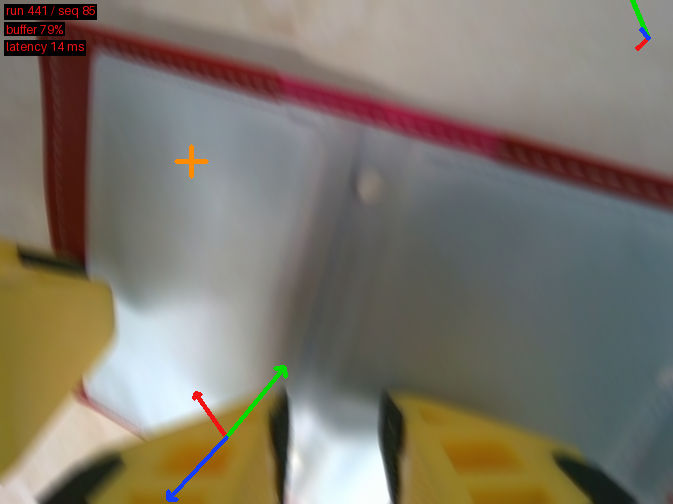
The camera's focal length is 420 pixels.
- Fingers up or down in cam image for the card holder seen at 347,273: Up
